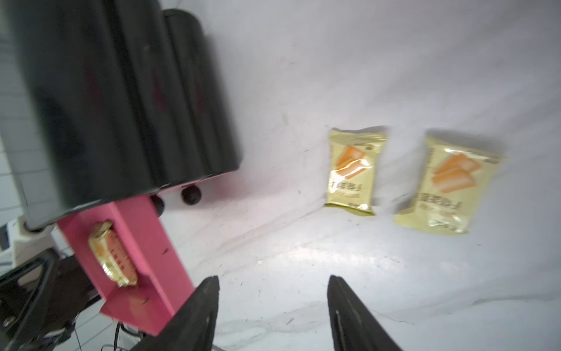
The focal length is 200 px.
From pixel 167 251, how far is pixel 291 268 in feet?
0.533

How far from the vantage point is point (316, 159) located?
0.230 metres

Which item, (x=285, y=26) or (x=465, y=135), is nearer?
(x=465, y=135)

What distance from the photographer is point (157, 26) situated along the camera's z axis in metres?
0.209

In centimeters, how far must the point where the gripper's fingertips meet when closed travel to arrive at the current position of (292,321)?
24.4

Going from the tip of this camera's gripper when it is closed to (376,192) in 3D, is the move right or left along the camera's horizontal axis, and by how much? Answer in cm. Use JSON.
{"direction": "right", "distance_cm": 10.5}

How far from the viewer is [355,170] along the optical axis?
195 mm

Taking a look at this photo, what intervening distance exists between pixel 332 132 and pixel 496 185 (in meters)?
0.139

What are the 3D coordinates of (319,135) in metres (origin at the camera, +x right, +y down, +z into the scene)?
(0.051, -0.043, 0.223)

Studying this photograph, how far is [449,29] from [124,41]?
286 millimetres

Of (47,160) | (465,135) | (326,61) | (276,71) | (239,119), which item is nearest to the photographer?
(47,160)

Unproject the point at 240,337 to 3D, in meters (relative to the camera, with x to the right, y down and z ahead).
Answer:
(-0.062, 0.270, 0.352)

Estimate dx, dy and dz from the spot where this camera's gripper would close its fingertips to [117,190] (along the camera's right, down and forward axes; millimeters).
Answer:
(-124, -40, 58)

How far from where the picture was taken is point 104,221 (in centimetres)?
26.0

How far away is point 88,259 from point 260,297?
0.239m

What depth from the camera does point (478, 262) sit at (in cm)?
17.1

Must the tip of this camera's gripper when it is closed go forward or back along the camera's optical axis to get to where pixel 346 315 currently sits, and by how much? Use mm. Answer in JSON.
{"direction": "back", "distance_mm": 21}

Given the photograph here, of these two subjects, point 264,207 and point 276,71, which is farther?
point 264,207

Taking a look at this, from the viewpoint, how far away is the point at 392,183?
7.69 inches

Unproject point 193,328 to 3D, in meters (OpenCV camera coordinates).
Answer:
(-0.028, 0.050, 0.069)

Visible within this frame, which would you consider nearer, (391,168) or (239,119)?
(391,168)

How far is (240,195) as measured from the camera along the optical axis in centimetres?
29.8

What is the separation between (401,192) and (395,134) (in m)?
0.053

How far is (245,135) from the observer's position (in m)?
0.274

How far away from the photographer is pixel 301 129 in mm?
232

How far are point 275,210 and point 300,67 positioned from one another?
168 mm

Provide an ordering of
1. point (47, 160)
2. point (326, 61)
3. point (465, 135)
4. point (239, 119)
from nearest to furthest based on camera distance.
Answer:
point (47, 160)
point (465, 135)
point (326, 61)
point (239, 119)
